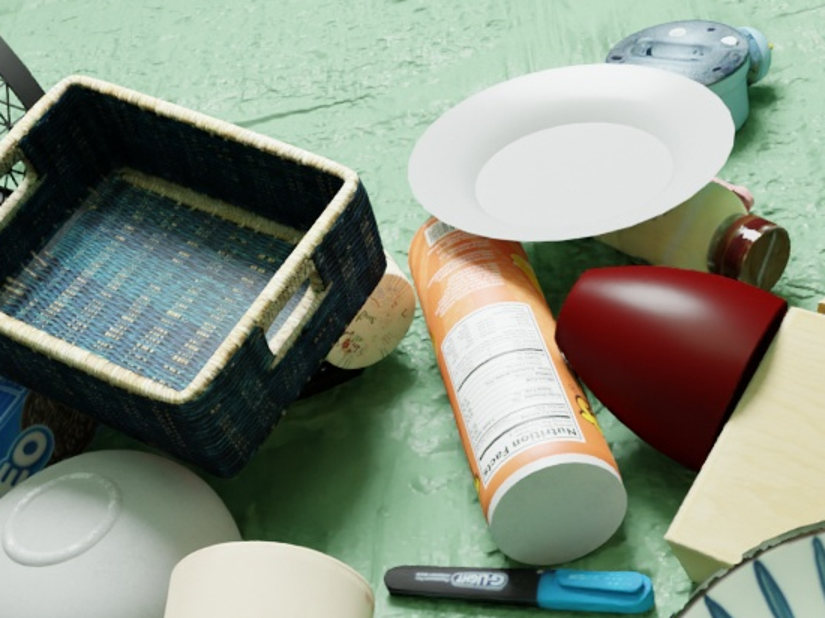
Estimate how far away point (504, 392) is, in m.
0.644
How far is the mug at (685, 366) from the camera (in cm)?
64.1
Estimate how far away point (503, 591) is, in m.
0.595
